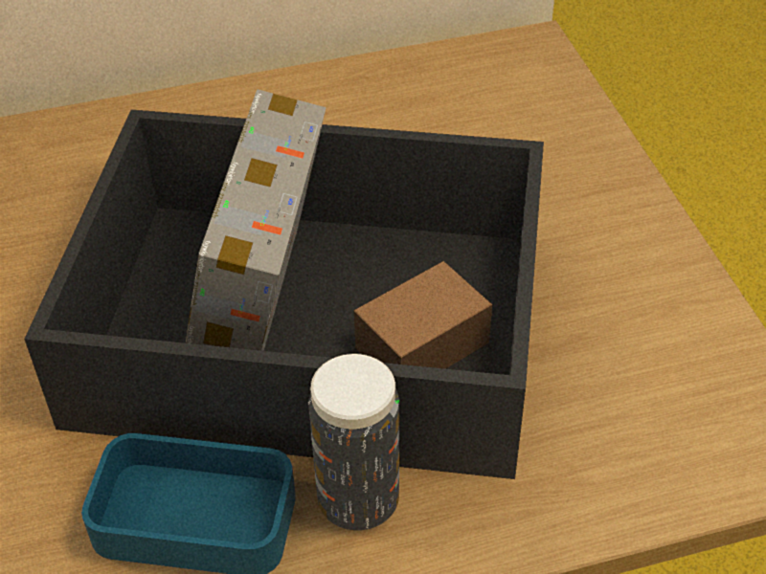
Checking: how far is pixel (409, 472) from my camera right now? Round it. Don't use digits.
thirty-nine inches
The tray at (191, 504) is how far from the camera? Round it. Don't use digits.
thirty-eight inches
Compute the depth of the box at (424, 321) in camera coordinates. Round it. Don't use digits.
forty-one inches
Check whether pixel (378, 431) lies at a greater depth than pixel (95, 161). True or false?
false
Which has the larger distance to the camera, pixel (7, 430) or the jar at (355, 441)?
pixel (7, 430)
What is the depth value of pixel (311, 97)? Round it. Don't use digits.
fifty-four inches
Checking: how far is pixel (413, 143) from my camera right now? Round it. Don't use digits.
forty-four inches
